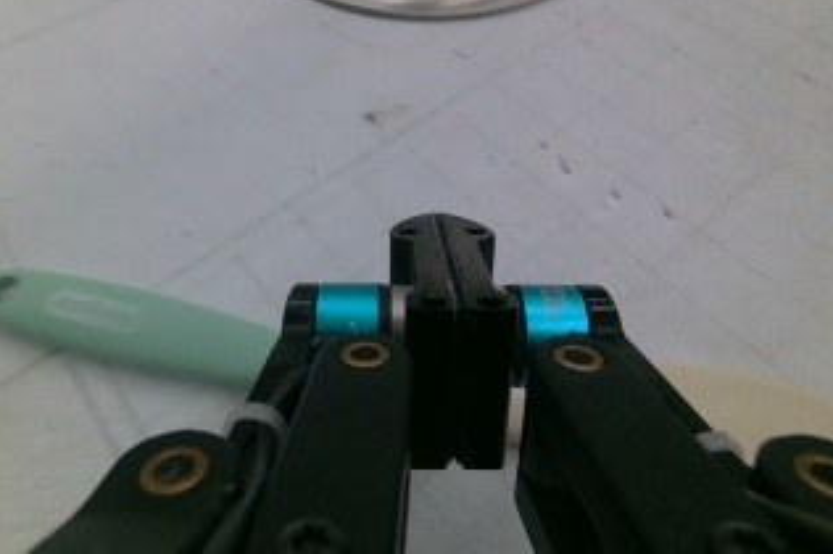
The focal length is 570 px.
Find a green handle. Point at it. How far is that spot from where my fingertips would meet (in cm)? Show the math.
Where the fingertips would meet: pixel (431, 275), depth ~ 11.4 cm
Green handle: pixel (112, 323), depth ~ 13.5 cm
Ahead = object depth - fingertip depth = 13.5 - 11.4 = 2.1 cm
Right of the fingertips ~ -7.4 cm
Down from the fingertips ~ 1.3 cm
Straight-line distance = sqrt(ahead**2 + right**2 + down**2) = sqrt(2.1**2 + (-7.4)**2 + 1.3**2) = 7.8 cm
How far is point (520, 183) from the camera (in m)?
0.163
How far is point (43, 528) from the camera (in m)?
0.114
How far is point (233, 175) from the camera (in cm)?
16.7
